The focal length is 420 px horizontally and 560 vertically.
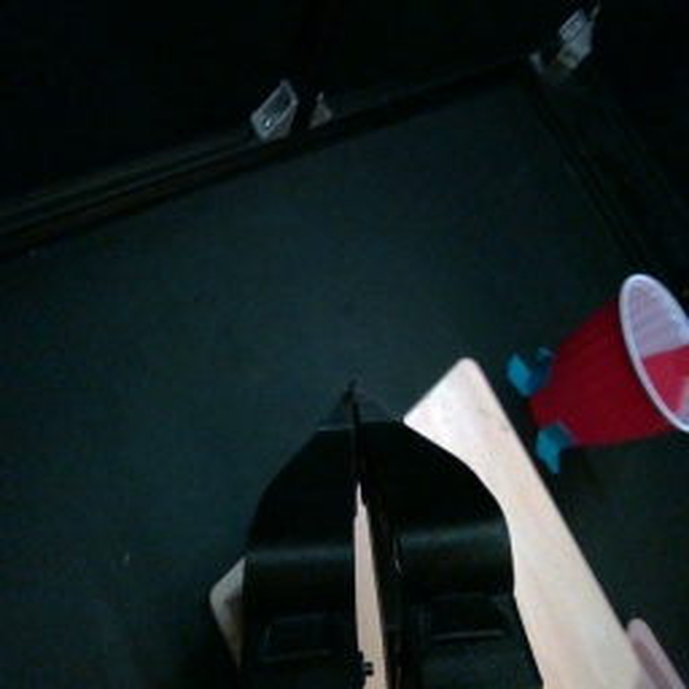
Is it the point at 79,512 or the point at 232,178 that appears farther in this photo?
the point at 232,178

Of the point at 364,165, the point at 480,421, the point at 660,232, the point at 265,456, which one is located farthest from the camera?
the point at 660,232

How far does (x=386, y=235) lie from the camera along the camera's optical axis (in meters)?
0.373

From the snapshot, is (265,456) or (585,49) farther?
(585,49)

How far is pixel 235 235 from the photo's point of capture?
312 mm

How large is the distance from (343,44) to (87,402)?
0.866 feet

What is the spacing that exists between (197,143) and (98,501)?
188 mm

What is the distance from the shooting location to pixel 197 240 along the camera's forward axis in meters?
0.298

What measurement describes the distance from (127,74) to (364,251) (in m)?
0.193

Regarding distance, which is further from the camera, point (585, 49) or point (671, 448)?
point (585, 49)

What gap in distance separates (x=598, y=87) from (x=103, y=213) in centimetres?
64.0

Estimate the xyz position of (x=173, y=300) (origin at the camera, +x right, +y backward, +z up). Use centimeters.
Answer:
(-11.4, -27.8, 2.4)

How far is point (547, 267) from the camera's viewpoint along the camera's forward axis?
0.454 m

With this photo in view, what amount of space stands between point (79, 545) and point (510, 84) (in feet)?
1.904

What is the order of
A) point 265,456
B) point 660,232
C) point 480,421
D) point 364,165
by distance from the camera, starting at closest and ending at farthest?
point 480,421
point 265,456
point 364,165
point 660,232

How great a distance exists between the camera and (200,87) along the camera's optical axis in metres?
0.270

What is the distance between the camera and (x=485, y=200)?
0.446m

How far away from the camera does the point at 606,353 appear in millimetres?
304

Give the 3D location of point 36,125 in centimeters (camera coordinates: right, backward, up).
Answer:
(-16.6, -22.4, 9.0)

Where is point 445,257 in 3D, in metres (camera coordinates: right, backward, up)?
(0.093, -0.394, 0.064)

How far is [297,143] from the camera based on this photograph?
34.7 centimetres

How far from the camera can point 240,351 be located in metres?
0.286

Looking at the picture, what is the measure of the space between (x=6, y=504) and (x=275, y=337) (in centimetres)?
16.4
